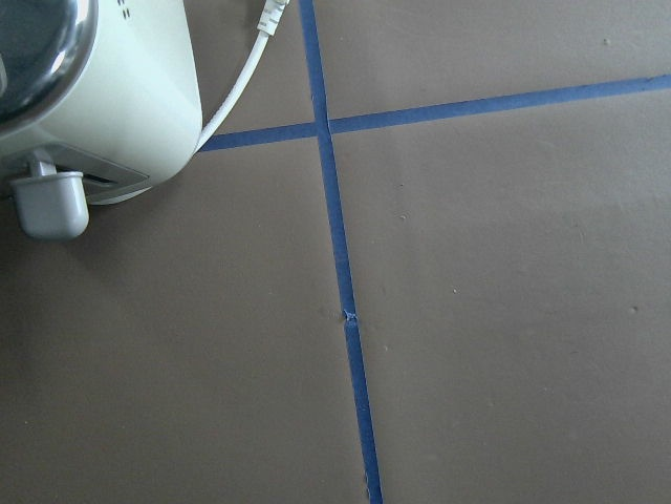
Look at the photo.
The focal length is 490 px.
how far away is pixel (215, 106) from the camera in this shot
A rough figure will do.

about 33 cm

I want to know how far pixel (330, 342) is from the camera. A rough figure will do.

about 34 cm

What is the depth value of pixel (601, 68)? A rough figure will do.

about 34 cm

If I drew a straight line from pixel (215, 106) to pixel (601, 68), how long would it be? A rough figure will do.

about 27 cm

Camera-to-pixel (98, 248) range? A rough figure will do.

about 34 cm

